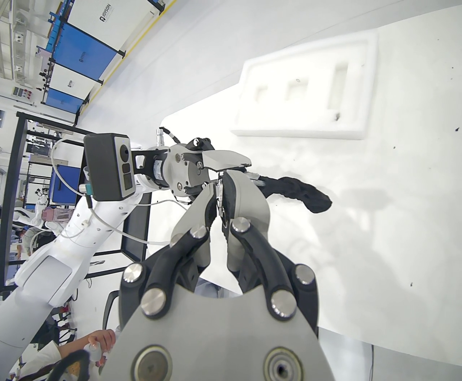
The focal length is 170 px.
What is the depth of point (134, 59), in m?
2.653
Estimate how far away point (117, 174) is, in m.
0.169
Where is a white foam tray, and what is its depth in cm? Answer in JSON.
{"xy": [307, 96], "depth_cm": 36.4}
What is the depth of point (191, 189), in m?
0.226
